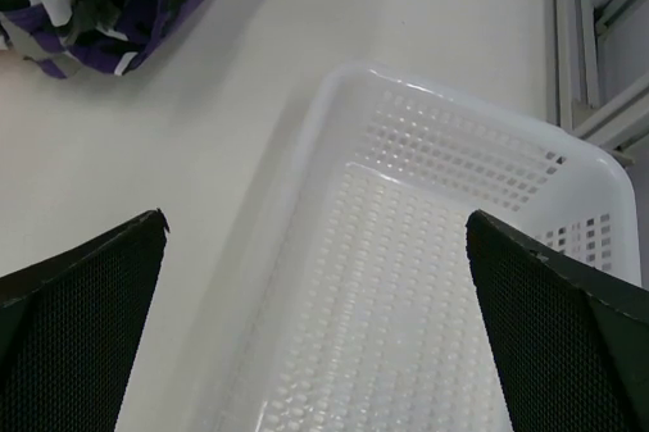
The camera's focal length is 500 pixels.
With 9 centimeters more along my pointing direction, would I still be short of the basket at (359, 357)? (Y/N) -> N
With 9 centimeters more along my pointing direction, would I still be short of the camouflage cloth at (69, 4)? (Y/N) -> Y
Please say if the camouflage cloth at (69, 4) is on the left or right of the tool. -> left
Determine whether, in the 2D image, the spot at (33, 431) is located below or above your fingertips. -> below
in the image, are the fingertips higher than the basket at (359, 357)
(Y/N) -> Y
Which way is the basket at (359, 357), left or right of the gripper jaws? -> right
